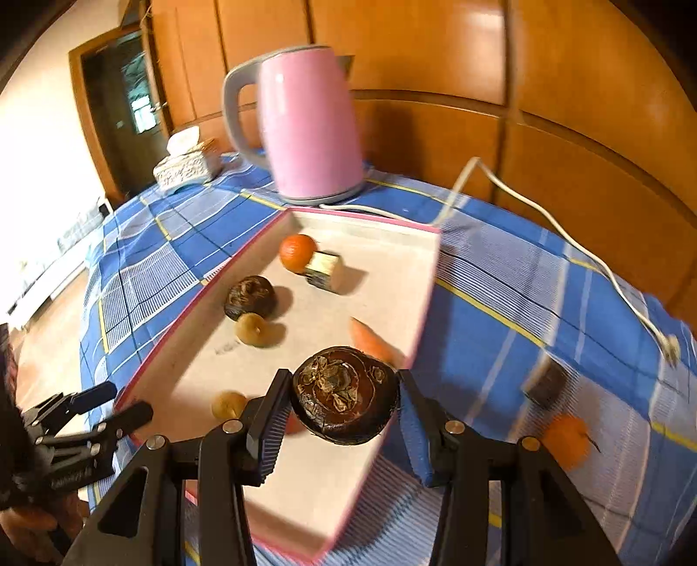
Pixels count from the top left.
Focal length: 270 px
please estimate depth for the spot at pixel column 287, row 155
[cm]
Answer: 32.2
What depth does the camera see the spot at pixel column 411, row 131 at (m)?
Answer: 0.378
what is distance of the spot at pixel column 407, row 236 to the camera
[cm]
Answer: 27.1
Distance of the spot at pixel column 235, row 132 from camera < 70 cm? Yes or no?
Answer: yes
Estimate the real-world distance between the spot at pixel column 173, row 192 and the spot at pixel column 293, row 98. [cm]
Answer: 50.8
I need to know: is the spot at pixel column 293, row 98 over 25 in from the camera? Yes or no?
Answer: no
